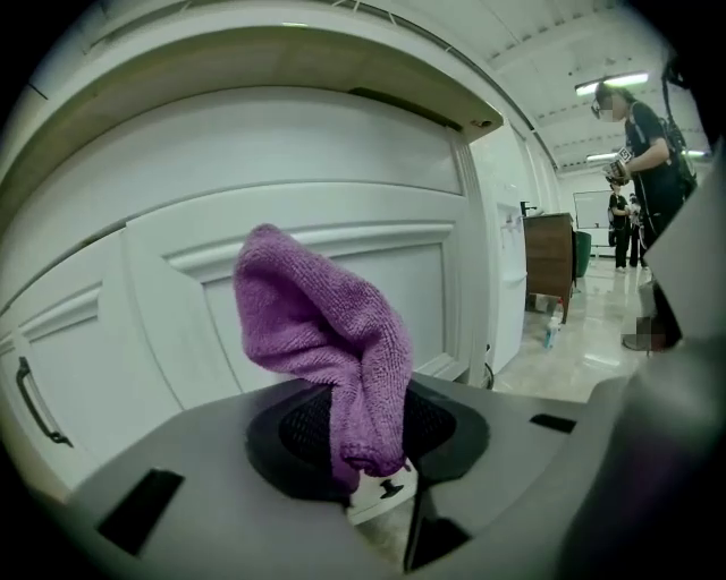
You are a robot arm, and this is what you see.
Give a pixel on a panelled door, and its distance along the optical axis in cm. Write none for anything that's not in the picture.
<437, 282>, 16cm
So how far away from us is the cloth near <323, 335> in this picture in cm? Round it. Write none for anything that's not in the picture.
Around 8cm.
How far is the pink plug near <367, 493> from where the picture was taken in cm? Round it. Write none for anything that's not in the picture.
none
